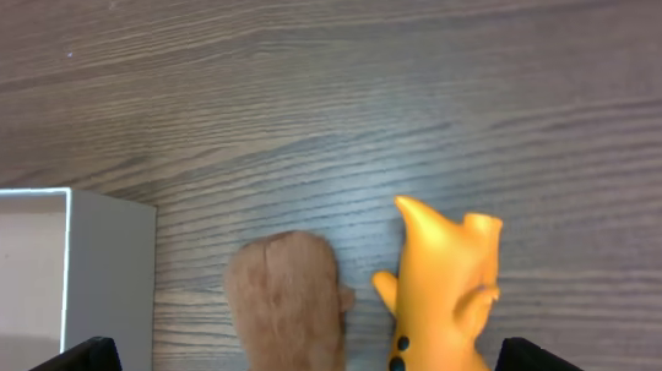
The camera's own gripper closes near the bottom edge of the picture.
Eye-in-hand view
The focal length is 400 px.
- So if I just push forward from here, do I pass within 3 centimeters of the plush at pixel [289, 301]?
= No.
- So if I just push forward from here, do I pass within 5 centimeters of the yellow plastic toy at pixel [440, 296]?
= No.
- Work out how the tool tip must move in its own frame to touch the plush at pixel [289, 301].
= 0.8 centimeters left / 7.3 centimeters down / 12.1 centimeters forward.
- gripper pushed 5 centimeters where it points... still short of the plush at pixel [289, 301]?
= Yes.
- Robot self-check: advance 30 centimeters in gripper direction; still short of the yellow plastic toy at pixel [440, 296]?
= No.
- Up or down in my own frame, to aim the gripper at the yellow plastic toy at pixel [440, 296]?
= Down.
